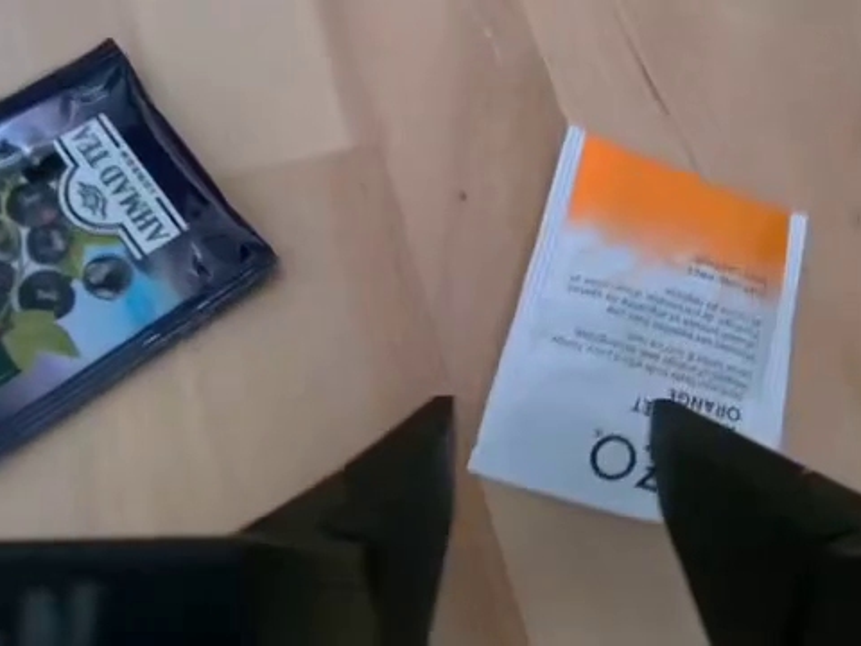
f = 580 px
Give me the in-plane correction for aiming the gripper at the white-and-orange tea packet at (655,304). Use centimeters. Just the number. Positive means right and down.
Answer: 2.5, -1.5
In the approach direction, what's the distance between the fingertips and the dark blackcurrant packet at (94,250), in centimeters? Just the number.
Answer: 2.0
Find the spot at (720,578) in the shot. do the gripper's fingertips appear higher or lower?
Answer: higher
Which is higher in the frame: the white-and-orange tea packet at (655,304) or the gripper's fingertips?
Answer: the white-and-orange tea packet at (655,304)
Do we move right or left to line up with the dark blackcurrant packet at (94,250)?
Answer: left
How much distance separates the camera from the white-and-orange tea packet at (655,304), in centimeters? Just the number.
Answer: 13.4
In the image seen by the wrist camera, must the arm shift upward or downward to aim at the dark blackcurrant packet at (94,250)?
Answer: up
